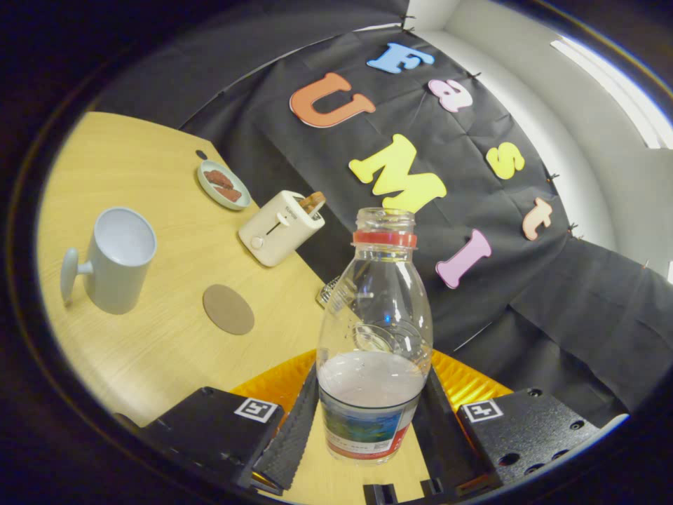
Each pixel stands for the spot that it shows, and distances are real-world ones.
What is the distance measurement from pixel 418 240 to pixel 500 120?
91.8cm

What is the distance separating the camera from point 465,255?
2.913ft

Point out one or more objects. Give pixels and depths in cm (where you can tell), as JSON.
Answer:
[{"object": "cup", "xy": [116, 258]}, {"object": "wooden worktop", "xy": [147, 350]}, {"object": "cream toaster", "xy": [282, 227], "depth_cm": 50.2}, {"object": "bottle", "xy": [375, 337], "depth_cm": 9.0}, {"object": "small plate", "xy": [223, 185], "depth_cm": 63.5}, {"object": "round brown coaster", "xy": [228, 310], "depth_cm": 34.3}]

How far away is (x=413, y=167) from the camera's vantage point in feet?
2.722

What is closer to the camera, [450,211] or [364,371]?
[364,371]

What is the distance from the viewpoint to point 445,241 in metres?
0.877

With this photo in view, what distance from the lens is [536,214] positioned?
33.68 inches

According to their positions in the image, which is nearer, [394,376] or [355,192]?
[394,376]

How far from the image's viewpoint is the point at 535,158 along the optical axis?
2.662ft

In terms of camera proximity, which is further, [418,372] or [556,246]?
[556,246]

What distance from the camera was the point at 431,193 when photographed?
0.847 m

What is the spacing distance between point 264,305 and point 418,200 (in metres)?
0.722

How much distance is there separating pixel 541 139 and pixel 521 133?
0.735 feet

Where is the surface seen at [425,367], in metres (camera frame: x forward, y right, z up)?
(0.092, 0.041, -0.065)

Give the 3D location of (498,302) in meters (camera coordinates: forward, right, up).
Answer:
(0.935, 0.813, -0.292)

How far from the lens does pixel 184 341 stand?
0.742 feet

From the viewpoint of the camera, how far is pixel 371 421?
0.084m

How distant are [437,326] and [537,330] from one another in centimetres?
50.9
